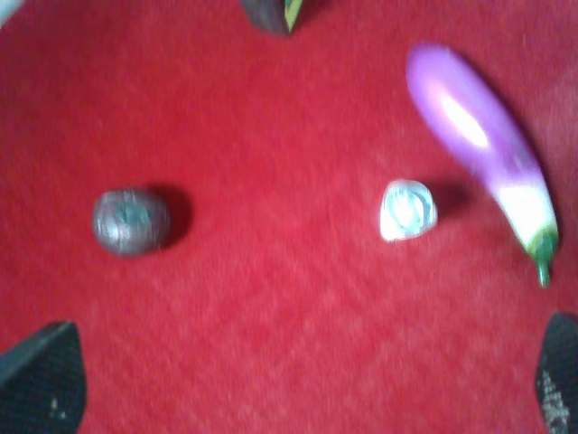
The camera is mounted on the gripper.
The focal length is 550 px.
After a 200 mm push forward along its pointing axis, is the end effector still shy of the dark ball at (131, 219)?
yep
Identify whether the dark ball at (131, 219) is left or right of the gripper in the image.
left
